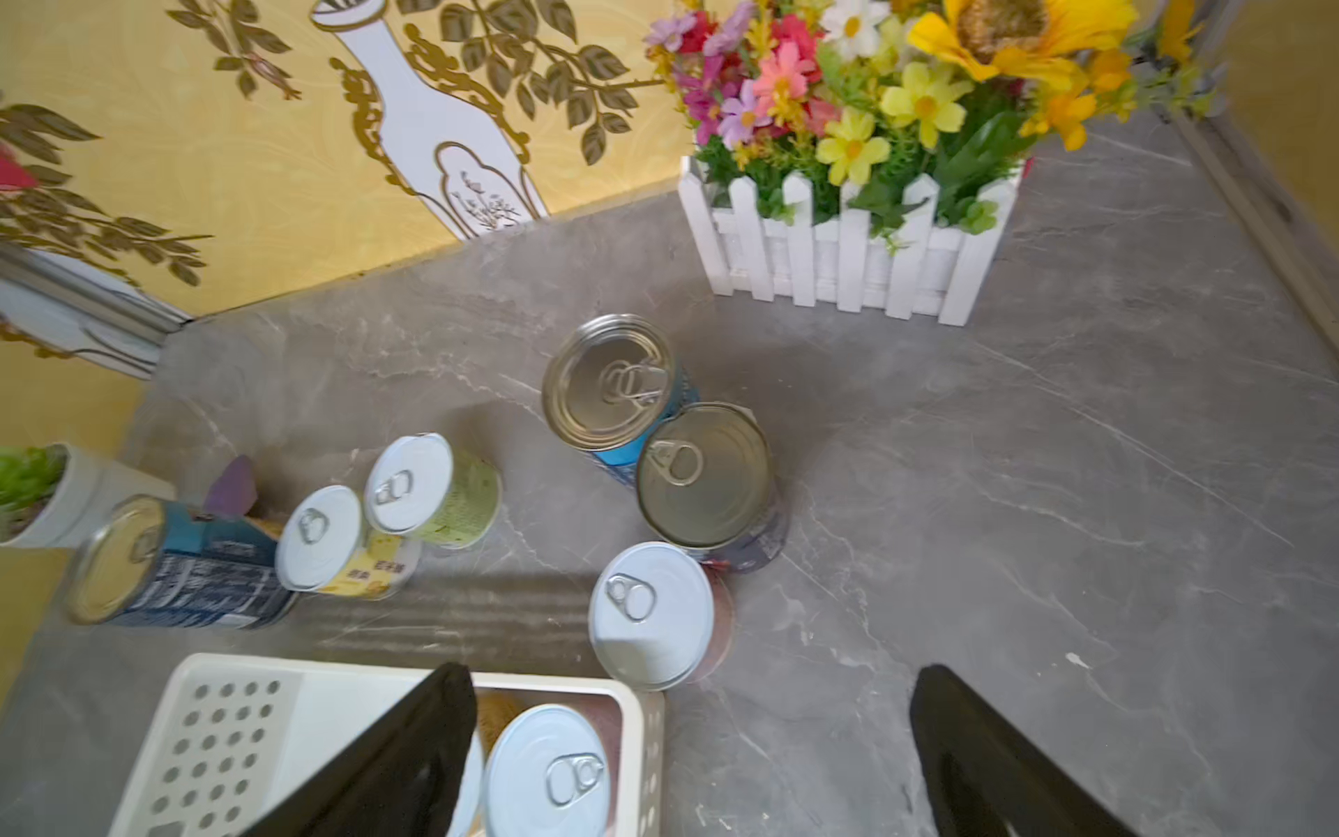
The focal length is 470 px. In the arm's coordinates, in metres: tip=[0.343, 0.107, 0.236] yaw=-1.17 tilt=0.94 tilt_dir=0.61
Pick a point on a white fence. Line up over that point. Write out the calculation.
White fence: pixel (825, 263)
Going straight down, the gripper lands at: (785, 673)
Offset right in the image ≈ 0.054 m
Offset up in the image ≈ 0.260 m
Image right, in the arm's axes = (cos(yaw), sin(yaw)) = (cos(-1.17), sin(-1.17)) = (0.390, -0.921)
Image up, in the arm's axes = (-sin(yaw), cos(yaw)) = (0.921, 0.390)
Move = offset right * image right + offset up * image up = 0.054 * (0.390, -0.921) + 0.260 * (0.921, 0.390) = (0.261, 0.052) m
Goal = tip + move = (0.343, 0.107) + (0.261, 0.052) = (0.604, 0.159) m
Length of the move = sqrt(0.261^2 + 0.052^2) = 0.266 m
Already lined up (within 0.02 m)? 0.266 >= 0.02, so no
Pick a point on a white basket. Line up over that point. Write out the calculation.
White basket: pixel (253, 719)
Going straight down, the gripper lands at: (785, 673)
Offset right in the image ≈ -0.393 m
Offset up in the image ≈ -0.035 m
Image right, in the arm's axes = (cos(yaw), sin(yaw)) = (cos(-1.17), sin(-1.17)) = (0.390, -0.921)
Image up, in the arm's axes = (-sin(yaw), cos(yaw)) = (0.921, 0.390)
Move = offset right * image right + offset up * image up = -0.393 * (0.390, -0.921) + (-0.035) * (0.921, 0.390) = (-0.186, 0.348) m
Goal = tip + move = (0.343, 0.107) + (-0.186, 0.348) = (0.157, 0.455) m
Length of the move = sqrt((-0.186)^2 + 0.348^2) = 0.395 m
Already lined up (within 0.02 m)? 0.395 >= 0.02, so no
